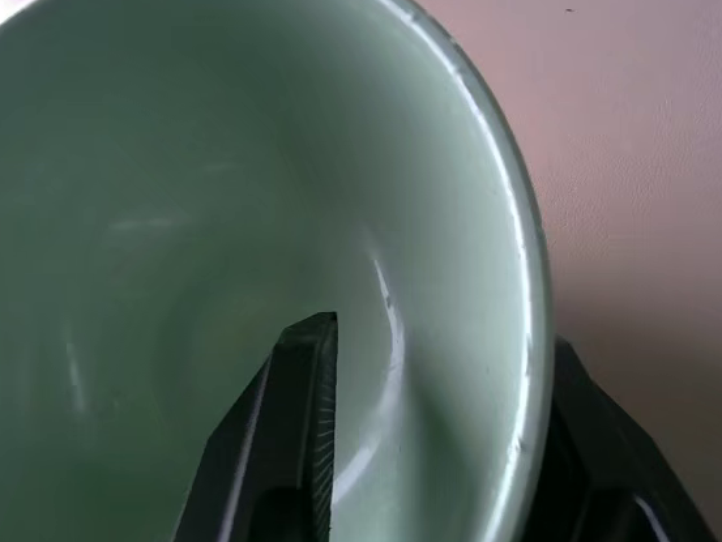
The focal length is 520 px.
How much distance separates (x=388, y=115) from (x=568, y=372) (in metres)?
0.049

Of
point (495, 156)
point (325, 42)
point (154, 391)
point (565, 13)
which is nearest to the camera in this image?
point (495, 156)

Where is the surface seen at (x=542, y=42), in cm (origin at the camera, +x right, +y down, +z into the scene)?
(5.6, -7.0, 15.9)

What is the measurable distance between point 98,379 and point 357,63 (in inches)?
3.95

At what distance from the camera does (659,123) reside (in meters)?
0.131

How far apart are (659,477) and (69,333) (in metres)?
0.128

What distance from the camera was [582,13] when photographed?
0.158 metres

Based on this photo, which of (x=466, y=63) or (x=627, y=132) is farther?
(x=627, y=132)

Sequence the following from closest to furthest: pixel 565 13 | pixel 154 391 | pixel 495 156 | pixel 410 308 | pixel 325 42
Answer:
pixel 495 156, pixel 325 42, pixel 410 308, pixel 154 391, pixel 565 13

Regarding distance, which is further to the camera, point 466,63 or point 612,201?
point 612,201

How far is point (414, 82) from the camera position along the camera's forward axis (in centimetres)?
7.3

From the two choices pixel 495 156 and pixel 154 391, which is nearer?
pixel 495 156

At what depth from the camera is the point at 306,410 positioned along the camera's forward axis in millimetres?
67

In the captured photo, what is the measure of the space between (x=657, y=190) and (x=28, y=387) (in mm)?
159

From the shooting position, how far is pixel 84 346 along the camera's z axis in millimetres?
128

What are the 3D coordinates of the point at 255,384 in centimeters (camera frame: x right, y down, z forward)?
(-1.5, 1.6, 7.3)

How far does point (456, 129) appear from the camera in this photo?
6.9cm

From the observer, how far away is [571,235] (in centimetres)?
12.6

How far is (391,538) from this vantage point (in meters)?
0.093

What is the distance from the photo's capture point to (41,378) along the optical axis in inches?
4.89

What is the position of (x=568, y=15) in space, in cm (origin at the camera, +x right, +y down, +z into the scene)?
(6.4, -7.9, 16.0)

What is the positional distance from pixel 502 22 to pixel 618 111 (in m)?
0.055

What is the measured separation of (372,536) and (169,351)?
0.224ft
